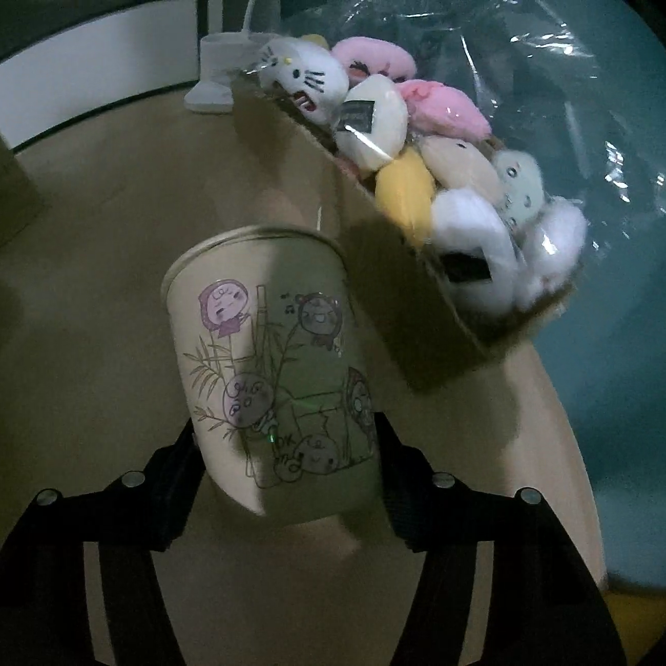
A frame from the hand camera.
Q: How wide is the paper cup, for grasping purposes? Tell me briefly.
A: The paper cup has a width of 0.053 meters.
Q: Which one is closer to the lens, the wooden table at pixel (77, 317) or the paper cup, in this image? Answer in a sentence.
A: In the depth comparison of the wooden table and the paper cup, the closer one is the paper cup.
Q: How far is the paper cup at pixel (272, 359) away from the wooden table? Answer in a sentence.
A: Between the paper cup and the wooden table, the distance is 0.140 meters.
